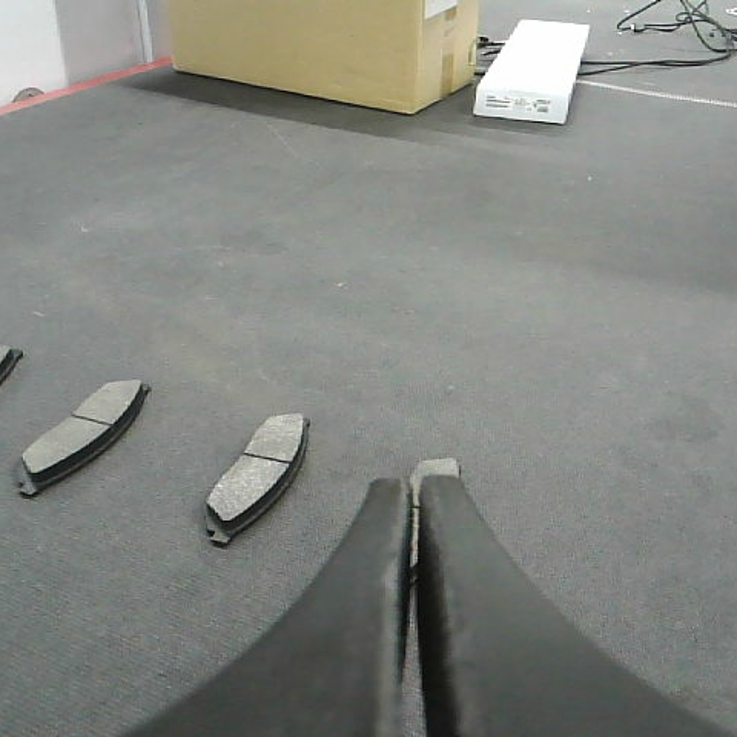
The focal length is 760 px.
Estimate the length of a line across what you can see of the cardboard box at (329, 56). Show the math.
Physical span ~ 50.5 cm
Edges: (172, 56), (475, 56)
Span in pixels = 475 - 172 = 303 px
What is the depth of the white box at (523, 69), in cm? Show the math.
Physical span ~ 13.7 cm
Edges: (491, 66), (577, 75)
Span in pixels = sqrt((577 - 491)**2 + (75 - 66)**2) = 86 px
Distance from the camera = focal length * physical span / span in pixels = 760 * 13.7 / 86 = 121.1 cm
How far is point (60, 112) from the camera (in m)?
1.09
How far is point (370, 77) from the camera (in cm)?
114.5
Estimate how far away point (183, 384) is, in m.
0.56
